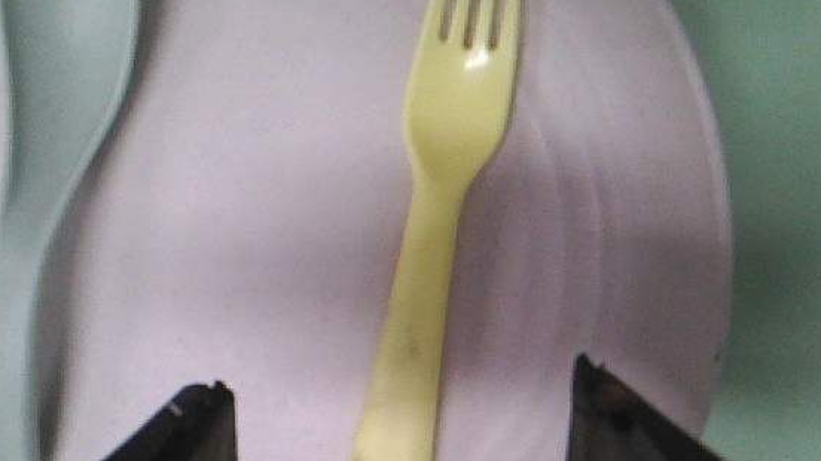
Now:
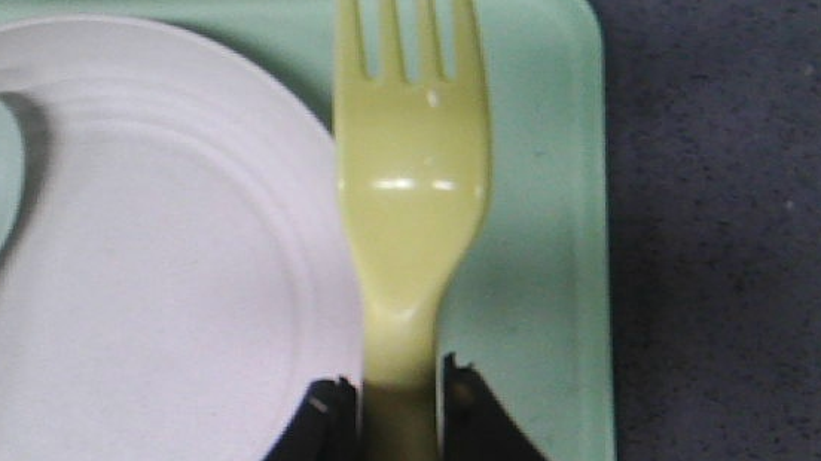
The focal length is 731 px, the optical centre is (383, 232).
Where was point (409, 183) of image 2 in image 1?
moved
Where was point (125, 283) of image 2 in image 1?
[293, 176]
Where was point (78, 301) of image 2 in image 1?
[225, 201]
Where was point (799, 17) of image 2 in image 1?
out of view
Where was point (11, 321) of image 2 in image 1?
[130, 229]
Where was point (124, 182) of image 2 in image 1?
[283, 22]
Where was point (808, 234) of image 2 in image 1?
out of view
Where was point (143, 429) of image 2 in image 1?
[326, 381]
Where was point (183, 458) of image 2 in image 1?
[383, 423]
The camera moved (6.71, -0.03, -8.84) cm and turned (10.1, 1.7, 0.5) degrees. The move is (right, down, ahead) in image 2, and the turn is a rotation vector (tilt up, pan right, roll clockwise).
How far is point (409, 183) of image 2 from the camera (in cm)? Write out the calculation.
Same point in image 1: it moved, so can't triangulate
Depth ≈ 11.0 cm
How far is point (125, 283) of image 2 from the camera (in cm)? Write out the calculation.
Same point in image 1: (293, 176)
Lens distortion: small
With the camera's turn undone = (293, 176) rotated by (-10.1, -1.7, -0.5) degrees = (271, 306)
Shift in x = 271 - 125 = 146 px
Pixels from centre = 271 - 383 = -112 px
Depth = (focal length × move right - pixels from centre × move ahead) / shift = (731 × 6.71 - (-112) × (-8.84)) / 146 = (4905.01 - 990.08) / 146 = 3914.93 / 146 = 26.8 cm
